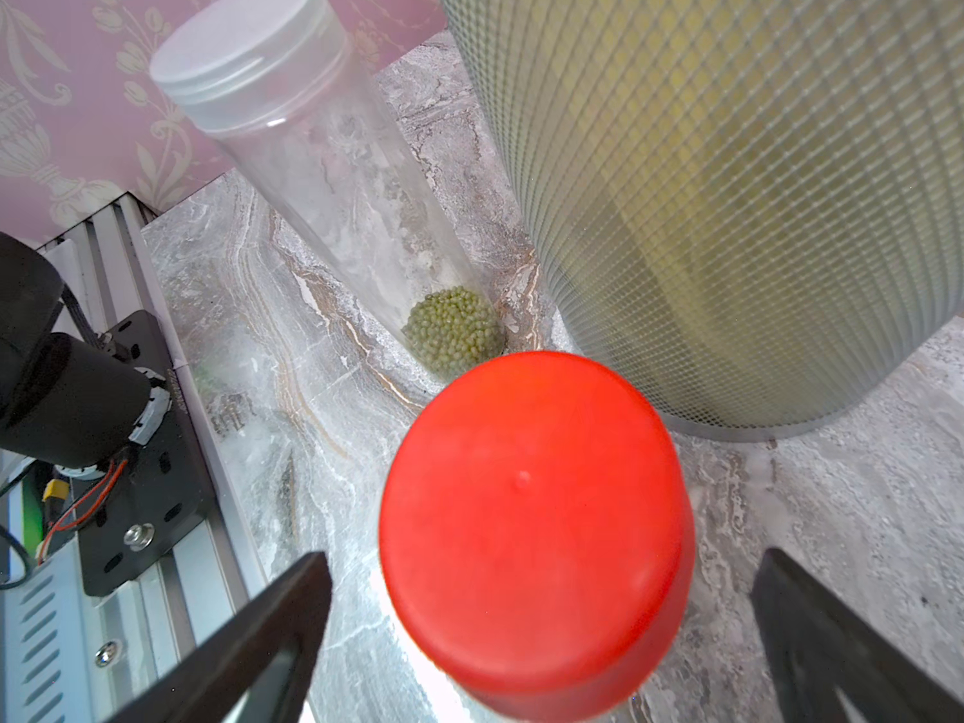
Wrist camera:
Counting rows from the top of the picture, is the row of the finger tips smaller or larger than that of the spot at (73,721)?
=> smaller
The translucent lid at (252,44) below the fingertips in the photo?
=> no
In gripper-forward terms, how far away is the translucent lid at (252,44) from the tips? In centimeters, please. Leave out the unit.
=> 7.7
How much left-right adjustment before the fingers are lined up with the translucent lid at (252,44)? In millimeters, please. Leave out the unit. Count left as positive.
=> +80
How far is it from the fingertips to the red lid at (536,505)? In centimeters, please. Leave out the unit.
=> 2.1
